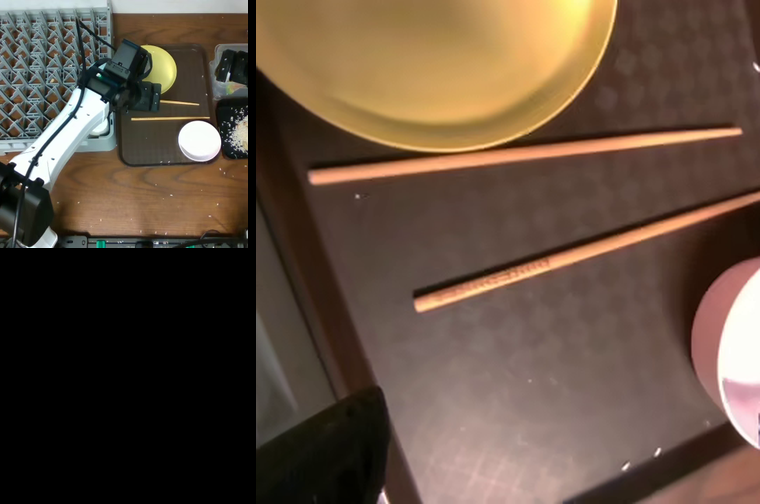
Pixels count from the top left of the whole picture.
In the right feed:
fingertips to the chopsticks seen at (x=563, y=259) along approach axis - 15.6 centimeters
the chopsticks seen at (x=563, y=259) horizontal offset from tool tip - 0.7 centimeters left
